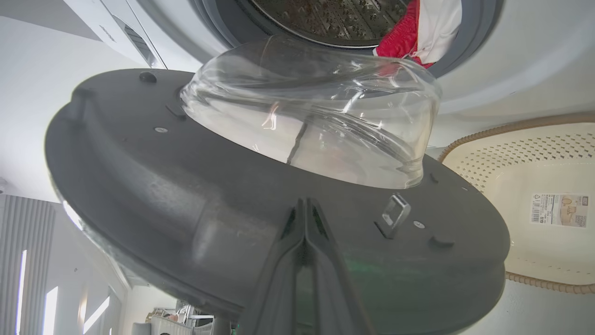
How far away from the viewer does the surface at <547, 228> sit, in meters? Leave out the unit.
0.382
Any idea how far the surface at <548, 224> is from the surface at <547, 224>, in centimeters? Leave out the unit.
0.2
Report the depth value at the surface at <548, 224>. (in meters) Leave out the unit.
0.384
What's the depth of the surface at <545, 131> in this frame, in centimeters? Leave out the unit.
33.9
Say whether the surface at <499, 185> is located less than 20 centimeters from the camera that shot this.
Nope
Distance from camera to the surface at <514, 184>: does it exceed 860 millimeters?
Nope
